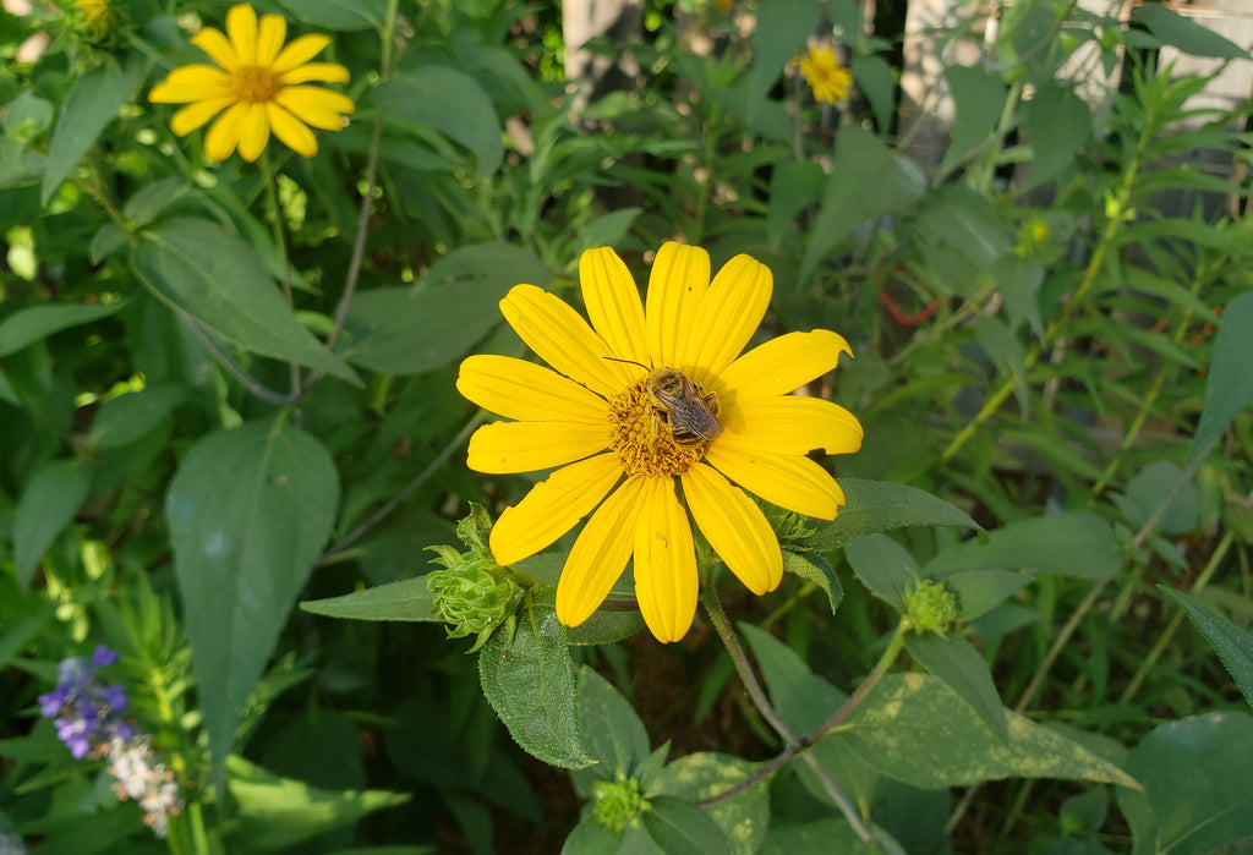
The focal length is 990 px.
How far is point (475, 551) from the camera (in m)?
0.153
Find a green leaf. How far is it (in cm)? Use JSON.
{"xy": [246, 554], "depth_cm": 23.6}
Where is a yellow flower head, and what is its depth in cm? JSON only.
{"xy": [657, 431], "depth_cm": 15.6}
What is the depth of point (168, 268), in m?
0.239
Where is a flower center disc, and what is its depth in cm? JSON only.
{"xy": [647, 436], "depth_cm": 15.9}
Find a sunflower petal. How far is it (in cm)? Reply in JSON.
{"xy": [665, 563], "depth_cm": 14.7}
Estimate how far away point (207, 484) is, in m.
0.245
